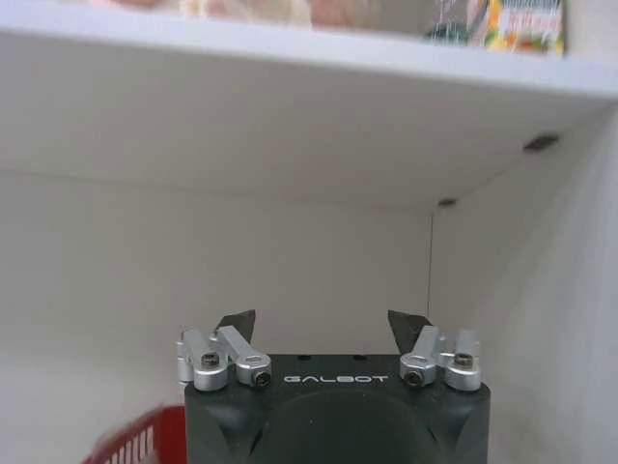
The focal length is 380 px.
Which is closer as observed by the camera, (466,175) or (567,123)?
(567,123)

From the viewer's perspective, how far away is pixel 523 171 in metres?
0.237

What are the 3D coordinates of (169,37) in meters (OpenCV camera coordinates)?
(-0.058, -0.086, 0.163)

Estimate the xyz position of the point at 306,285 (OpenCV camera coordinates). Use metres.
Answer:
(0.003, 0.051, 0.383)

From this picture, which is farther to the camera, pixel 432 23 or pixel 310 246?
pixel 310 246

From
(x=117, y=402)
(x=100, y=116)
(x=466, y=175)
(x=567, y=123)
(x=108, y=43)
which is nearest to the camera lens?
(x=108, y=43)

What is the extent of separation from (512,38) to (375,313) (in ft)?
0.852

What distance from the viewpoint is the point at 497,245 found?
26.1 centimetres

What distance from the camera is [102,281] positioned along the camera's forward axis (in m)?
0.379

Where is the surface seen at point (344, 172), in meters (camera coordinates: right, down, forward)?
(0.032, -0.049, 0.296)

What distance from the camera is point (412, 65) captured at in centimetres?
16.5

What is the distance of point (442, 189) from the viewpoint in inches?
12.34

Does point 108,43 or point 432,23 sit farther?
point 432,23

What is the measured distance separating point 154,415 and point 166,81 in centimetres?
26.9

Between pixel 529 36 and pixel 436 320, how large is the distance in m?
0.241

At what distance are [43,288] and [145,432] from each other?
0.186 meters

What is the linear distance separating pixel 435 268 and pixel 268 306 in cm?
17.0

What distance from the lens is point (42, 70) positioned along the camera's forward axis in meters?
0.192

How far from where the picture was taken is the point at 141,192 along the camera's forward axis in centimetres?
39.5

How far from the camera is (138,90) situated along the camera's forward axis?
0.662ft

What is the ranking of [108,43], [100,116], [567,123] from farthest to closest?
[100,116], [567,123], [108,43]

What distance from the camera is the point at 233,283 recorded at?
1.253ft

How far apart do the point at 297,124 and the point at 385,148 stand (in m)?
0.062
